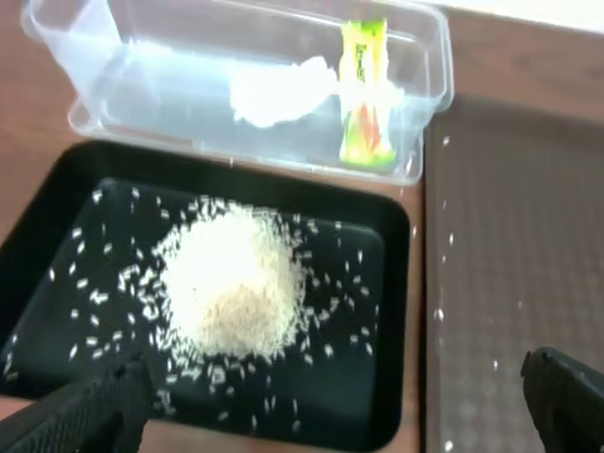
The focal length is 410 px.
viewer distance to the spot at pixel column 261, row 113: 336 mm
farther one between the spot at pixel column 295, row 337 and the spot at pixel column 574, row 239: the spot at pixel column 574, row 239
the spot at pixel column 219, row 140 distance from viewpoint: 378 mm
